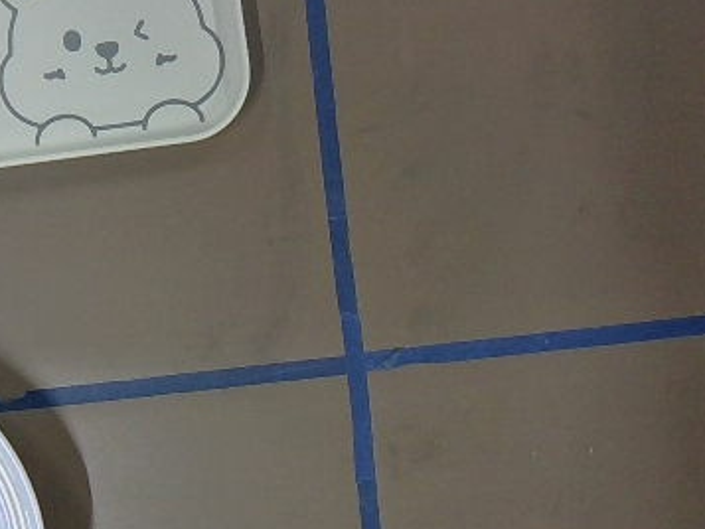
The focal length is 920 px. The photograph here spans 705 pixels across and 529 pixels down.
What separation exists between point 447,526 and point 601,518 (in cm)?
8.1

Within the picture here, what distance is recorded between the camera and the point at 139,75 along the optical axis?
47.1cm

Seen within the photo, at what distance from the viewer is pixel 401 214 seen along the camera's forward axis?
1.580 feet

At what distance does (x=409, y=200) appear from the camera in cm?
48.2

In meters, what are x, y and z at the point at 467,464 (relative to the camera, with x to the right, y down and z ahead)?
(0.060, 0.106, 0.486)

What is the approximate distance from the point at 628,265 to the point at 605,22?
0.124m

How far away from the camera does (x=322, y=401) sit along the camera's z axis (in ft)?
1.579

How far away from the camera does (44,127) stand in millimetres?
469

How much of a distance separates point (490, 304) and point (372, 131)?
0.358ft

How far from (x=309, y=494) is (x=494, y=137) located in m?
0.210

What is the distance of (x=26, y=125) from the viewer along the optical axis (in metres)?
0.468

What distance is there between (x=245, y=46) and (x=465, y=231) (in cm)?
14.7

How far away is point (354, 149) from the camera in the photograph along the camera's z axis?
480 millimetres

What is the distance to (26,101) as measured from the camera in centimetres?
46.8

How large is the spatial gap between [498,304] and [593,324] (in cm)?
5.0

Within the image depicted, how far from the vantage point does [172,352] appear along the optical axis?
0.476m

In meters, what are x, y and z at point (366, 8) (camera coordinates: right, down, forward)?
(0.007, -0.130, 0.479)

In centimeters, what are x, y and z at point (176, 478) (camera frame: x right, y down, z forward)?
(-9.3, 11.4, 47.7)
